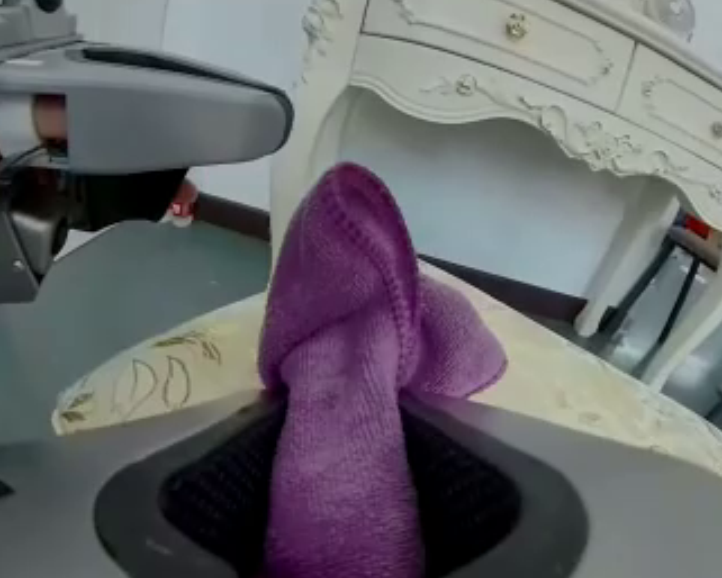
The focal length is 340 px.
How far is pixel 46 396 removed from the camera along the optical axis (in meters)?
0.478

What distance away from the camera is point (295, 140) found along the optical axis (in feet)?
1.521

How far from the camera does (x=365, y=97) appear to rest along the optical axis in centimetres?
78.4

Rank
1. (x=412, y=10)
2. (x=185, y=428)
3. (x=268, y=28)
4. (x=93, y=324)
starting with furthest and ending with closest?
(x=268, y=28)
(x=93, y=324)
(x=412, y=10)
(x=185, y=428)

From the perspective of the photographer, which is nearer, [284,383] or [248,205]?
[284,383]

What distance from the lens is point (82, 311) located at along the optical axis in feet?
2.064

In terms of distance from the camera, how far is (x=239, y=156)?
0.111 meters

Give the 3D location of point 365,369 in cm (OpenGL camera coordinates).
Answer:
(0.1, -2.4, -10.1)

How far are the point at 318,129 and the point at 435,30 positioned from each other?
217 millimetres

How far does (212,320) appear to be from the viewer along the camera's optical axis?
15.5cm

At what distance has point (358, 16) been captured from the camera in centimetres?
37.4

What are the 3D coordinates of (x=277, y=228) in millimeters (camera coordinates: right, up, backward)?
(-140, 100, -552)

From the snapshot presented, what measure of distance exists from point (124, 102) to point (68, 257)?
0.941 metres

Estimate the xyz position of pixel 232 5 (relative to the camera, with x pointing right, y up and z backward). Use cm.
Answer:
(-34.3, 74.6, -67.3)

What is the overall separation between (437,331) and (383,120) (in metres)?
0.834

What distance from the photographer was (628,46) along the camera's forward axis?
351mm

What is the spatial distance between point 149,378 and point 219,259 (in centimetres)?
85.7

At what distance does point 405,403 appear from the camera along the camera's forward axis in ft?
0.323

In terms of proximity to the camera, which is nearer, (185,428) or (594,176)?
(185,428)

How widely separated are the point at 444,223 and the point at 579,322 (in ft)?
1.936

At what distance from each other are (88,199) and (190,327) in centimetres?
8.3

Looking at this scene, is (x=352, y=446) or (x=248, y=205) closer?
(x=352, y=446)

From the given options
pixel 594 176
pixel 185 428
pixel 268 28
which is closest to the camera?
pixel 185 428
